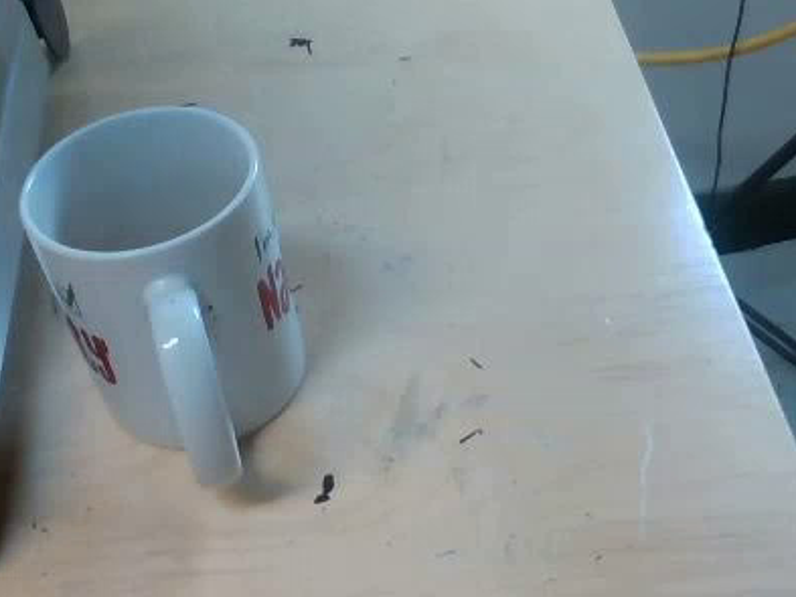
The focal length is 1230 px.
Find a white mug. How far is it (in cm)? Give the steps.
Position in the image: (150, 225)
Edges: (111, 118), (246, 432)
Size in the image = sqrt((246 - 111)^2 + (432 - 118)^2) = 342 px
Actual size: about 12.2 cm
Depth = focal length * actual size / size in the image = 1230 * 12.2 / 342 = 43.9 cm
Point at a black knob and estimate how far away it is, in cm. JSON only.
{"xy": [43, 3], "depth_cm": 63.1}
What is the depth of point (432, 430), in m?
0.453
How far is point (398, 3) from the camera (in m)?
0.657
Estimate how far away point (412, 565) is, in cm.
41.3
